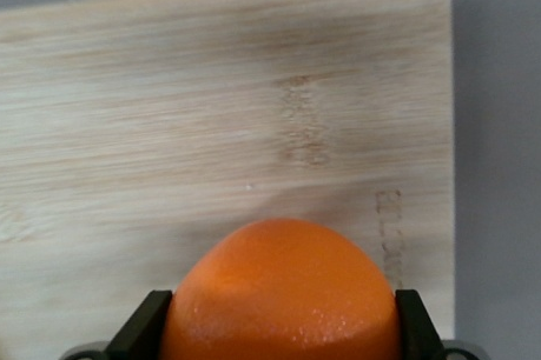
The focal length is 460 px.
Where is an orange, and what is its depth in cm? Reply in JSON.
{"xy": [281, 324], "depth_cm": 12.0}
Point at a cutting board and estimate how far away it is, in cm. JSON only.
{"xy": [113, 130], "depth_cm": 17.1}
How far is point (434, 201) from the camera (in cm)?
18.2
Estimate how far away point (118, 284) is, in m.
0.198
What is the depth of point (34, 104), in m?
0.168
